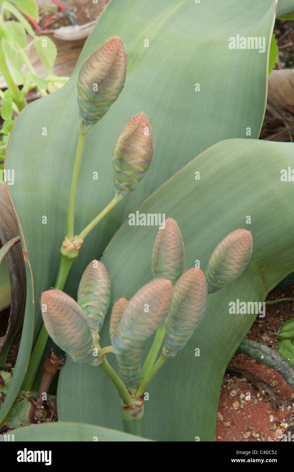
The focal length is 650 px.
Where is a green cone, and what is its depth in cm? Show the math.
Location: (140, 327)
Opposite edges: (121, 376), (160, 278)
Span in the image = √((160 - 121)² + (376 - 278)²) = 105 px
True span ≈ 4.9 cm
Distance = focal length × true span / span in the image = 650 × 4.9 / 105 = 30.3 cm
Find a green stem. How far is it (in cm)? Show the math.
Location: (74, 186)
Opposite edges: (69, 239), (81, 132)
Span in the image = √((81 - 69)² + (239 - 132)²) = 108 px
True span ≈ 6.5 cm
Distance = focal length × true span / span in the image = 650 × 6.5 / 108 = 39.1 cm
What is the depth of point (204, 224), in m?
0.41
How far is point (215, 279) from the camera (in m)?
0.34
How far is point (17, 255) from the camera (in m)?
0.44
